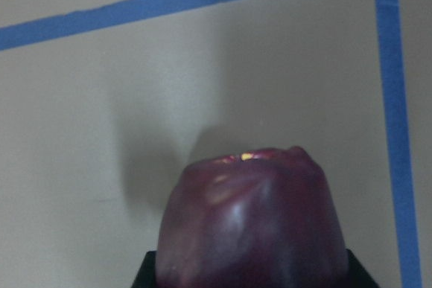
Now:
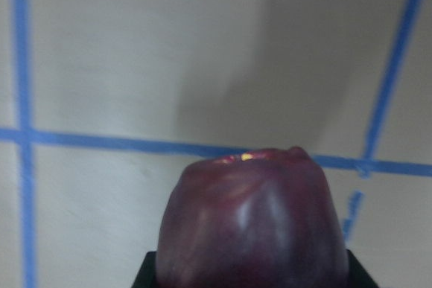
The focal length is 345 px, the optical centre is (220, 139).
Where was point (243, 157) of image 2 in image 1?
moved
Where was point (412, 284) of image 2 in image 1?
out of view
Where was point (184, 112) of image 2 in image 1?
out of view
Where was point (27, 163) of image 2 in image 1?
out of view
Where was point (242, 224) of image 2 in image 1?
moved
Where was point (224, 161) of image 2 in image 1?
moved
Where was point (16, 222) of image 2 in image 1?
out of view
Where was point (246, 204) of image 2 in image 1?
moved
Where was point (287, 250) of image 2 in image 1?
moved
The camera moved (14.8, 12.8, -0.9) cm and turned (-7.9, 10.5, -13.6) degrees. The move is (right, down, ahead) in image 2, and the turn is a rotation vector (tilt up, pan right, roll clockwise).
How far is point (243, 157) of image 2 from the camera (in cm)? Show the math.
Match in image 1: it moved, so can't triangulate
Estimated depth ≈ 16.4 cm
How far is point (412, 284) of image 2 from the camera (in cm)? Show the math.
Match in image 1: out of view, so can't triangulate
Estimated depth ≈ 29.2 cm
